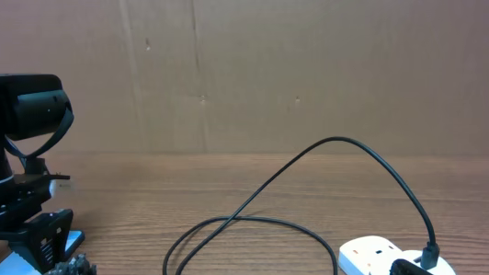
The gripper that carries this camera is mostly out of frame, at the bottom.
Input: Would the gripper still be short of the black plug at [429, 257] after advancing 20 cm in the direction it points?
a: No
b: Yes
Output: a
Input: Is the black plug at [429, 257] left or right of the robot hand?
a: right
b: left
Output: a
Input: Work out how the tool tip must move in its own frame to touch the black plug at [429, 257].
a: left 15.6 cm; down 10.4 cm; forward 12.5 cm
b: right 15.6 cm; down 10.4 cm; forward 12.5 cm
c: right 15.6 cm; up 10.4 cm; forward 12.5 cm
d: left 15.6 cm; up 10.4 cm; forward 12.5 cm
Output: b
